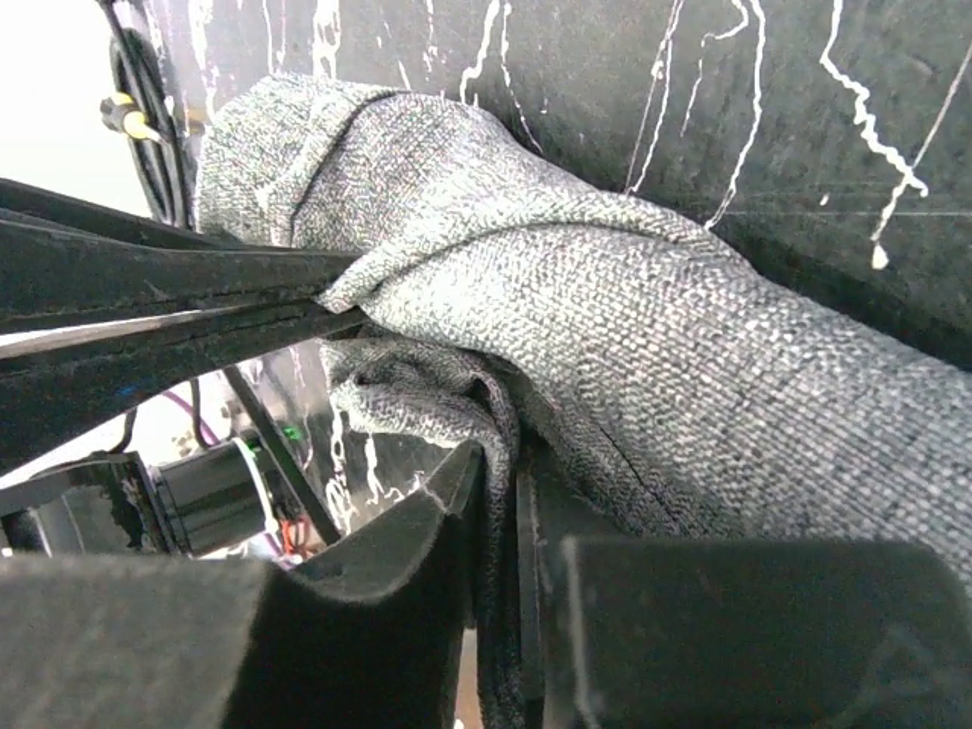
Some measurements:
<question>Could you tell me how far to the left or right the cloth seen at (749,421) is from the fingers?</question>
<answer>right: 3.2 cm</answer>
